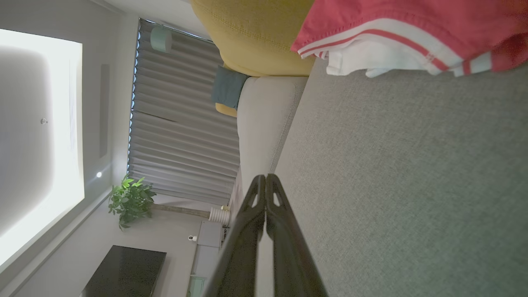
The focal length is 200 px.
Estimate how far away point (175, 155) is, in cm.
388.9
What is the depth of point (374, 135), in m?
0.177
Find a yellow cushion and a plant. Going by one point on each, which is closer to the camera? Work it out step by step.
Yellow cushion: pixel (253, 27), depth ≈ 45.6 cm
Plant: pixel (130, 201), depth ≈ 321.4 cm
Depths: 45.6 < 321.4
Closer to the camera: yellow cushion
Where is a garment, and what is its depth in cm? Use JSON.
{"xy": [446, 31], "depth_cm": 10.9}
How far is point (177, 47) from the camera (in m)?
3.217
